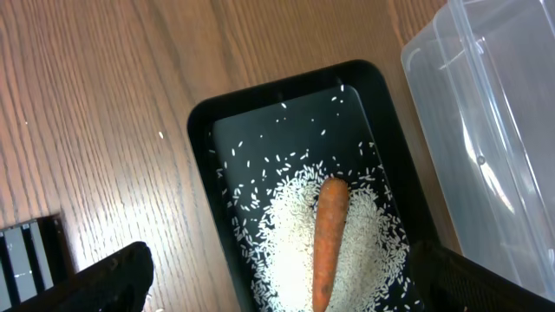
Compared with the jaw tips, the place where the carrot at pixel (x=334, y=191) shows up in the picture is higher.
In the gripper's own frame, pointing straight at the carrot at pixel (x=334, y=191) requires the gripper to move down.
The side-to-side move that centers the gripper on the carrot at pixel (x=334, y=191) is 0.05 m right.
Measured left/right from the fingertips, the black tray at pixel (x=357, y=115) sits 0.08 m right.
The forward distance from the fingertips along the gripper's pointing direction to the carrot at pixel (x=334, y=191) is 0.15 m.
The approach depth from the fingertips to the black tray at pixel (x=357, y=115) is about 0.21 m.
